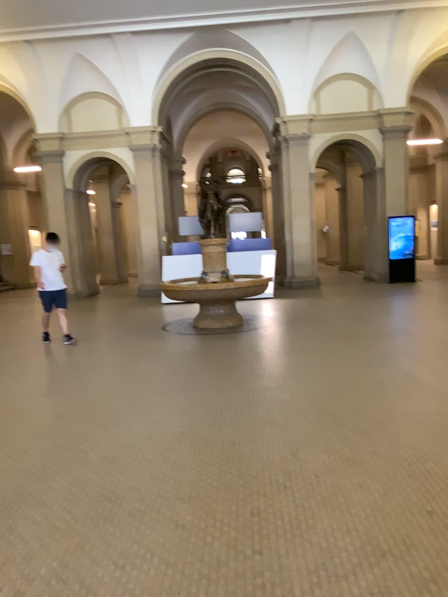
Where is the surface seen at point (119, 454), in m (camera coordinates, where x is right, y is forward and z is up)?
(-0.73, 3.44, -1.10)

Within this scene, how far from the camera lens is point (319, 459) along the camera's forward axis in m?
3.19

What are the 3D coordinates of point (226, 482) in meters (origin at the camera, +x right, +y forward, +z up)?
(0.01, 2.96, -1.11)

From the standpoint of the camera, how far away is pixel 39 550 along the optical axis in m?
2.42

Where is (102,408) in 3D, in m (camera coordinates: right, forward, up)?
(-1.08, 4.41, -0.99)

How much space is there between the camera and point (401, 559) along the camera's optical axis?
86.5 inches

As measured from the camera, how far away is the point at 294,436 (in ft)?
11.8

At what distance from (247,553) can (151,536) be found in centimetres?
49

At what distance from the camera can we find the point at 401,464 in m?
3.06

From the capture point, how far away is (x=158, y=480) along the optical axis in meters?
3.04

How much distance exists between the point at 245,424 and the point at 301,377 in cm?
125

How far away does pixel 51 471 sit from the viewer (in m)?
3.26

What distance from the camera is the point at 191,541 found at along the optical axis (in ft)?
7.90

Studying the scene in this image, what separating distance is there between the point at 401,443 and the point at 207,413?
1.56 m

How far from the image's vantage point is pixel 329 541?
235 centimetres
